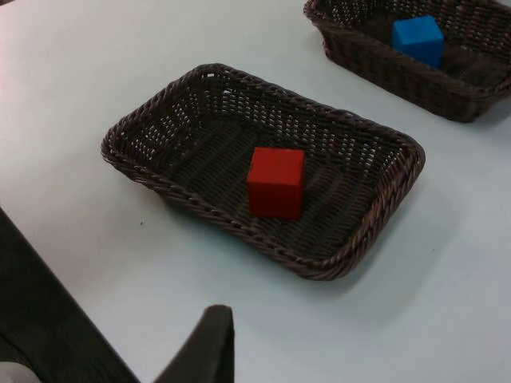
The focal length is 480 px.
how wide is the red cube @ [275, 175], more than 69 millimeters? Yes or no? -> no
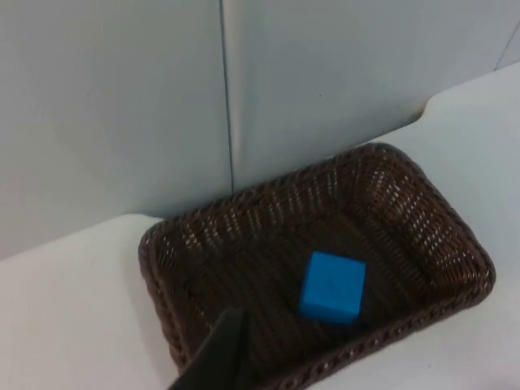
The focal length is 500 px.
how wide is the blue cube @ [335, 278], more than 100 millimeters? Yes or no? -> no
